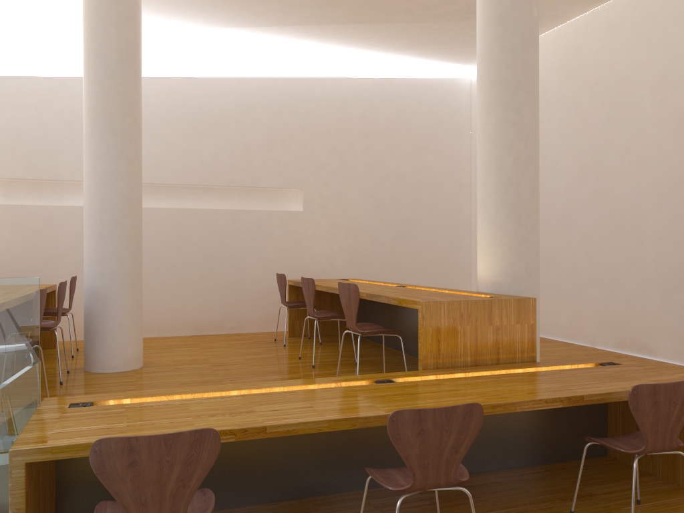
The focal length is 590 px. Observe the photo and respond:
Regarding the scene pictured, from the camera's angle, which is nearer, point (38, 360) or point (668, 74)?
point (38, 360)

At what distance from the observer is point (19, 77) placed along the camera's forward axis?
5.91 meters

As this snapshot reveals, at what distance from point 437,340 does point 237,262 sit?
3715mm

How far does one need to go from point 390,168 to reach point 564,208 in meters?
2.16

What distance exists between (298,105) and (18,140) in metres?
2.94

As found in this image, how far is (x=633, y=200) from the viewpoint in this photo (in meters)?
5.09

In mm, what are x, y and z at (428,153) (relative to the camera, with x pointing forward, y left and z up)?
(7374, -1077, 1285)

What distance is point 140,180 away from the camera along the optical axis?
15.1 feet

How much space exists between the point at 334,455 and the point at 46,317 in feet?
12.1

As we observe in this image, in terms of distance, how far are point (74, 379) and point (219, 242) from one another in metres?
2.65

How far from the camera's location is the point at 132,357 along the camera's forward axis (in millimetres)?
4509

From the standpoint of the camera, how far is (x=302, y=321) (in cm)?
632

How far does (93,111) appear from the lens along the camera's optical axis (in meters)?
4.41

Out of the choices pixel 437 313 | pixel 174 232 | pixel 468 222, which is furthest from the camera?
pixel 468 222

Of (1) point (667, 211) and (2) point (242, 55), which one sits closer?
(1) point (667, 211)

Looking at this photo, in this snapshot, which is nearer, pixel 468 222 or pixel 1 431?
pixel 1 431

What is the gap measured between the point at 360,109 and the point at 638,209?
133 inches

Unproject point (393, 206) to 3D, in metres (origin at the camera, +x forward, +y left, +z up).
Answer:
(7.22, -0.63, 0.61)

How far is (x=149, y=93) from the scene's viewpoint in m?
6.31

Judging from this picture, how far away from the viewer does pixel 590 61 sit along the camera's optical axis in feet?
18.3

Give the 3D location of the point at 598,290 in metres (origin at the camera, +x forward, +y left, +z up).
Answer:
(5.48, -2.38, -0.31)

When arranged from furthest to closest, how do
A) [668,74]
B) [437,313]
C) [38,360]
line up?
1. [668,74]
2. [437,313]
3. [38,360]

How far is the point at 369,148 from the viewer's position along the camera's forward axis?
7121 millimetres
